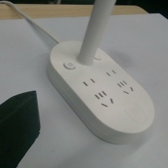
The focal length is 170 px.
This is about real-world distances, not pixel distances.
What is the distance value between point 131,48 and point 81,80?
204 millimetres

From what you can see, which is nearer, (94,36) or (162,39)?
(94,36)

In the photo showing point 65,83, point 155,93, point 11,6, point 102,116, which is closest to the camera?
point 102,116

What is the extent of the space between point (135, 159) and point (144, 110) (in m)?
0.061

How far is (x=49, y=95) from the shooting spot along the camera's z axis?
235 millimetres

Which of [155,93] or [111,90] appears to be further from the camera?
[155,93]

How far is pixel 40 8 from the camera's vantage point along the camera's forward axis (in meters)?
0.429

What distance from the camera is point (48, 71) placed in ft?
0.818

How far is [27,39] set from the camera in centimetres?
30.2

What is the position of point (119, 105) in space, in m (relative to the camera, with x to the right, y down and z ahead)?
(0.045, 0.027, 0.213)

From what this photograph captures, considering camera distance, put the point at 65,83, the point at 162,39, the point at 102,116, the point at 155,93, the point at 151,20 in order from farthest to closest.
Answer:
the point at 151,20 > the point at 162,39 > the point at 155,93 > the point at 65,83 > the point at 102,116

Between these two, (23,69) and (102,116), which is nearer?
(102,116)

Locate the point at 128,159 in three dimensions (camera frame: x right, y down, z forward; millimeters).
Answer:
(53, 91, 200)

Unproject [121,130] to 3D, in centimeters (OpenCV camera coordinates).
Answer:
(4.3, 5.2, 18.9)

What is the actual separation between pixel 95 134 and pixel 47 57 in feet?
0.491

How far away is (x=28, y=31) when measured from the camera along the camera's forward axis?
0.318 meters

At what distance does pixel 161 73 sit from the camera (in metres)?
0.346

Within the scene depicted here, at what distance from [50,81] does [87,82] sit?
0.059 metres

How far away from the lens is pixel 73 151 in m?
0.191

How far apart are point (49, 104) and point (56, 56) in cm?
6.8

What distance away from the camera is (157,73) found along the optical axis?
340mm

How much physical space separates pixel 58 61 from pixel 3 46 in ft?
0.319

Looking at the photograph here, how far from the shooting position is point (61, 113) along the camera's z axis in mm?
221
